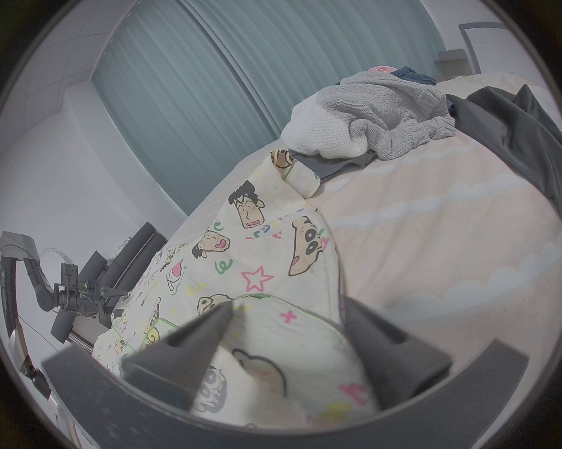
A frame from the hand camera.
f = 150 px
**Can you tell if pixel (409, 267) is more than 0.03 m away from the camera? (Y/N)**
Y.

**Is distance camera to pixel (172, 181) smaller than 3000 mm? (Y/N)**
Y.

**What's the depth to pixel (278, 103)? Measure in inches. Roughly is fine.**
Approx. 39 in.

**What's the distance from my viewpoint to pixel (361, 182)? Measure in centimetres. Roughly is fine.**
Approx. 15 cm.

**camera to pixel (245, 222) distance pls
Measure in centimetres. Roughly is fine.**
Approx. 16 cm.

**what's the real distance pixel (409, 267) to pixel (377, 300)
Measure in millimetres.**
Approx. 28 mm.

